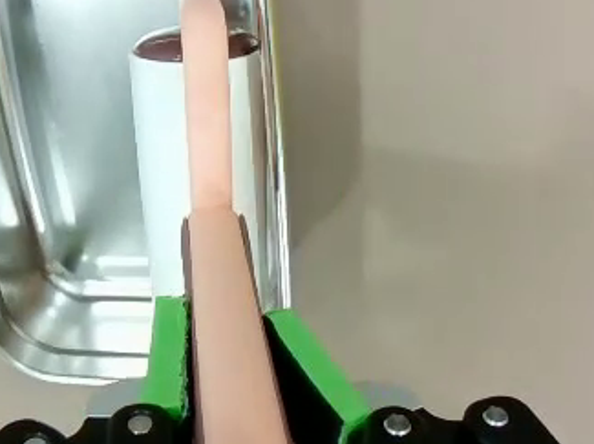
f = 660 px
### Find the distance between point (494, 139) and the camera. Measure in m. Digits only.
0.255

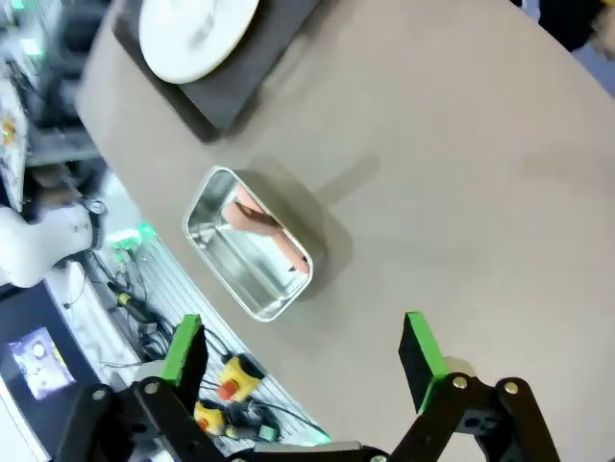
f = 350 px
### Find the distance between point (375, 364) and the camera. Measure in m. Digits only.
0.429

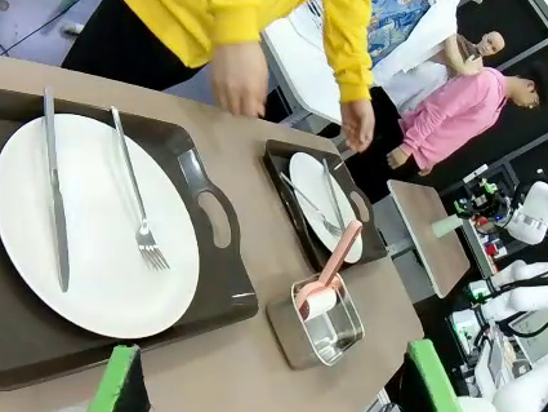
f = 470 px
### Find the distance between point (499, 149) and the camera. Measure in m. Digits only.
3.729

